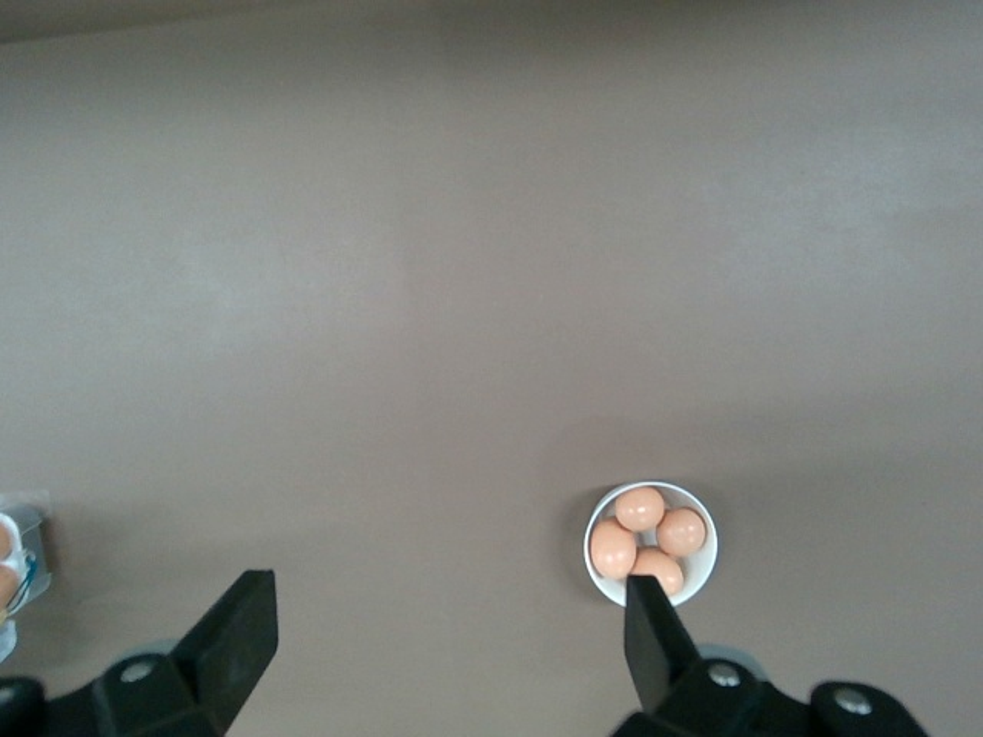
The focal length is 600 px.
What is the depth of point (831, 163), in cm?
53.9
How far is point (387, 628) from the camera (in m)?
0.584
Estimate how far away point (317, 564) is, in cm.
57.9
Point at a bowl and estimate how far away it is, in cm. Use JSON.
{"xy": [698, 564], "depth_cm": 53.6}
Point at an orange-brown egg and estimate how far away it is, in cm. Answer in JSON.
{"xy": [612, 544], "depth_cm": 52.5}
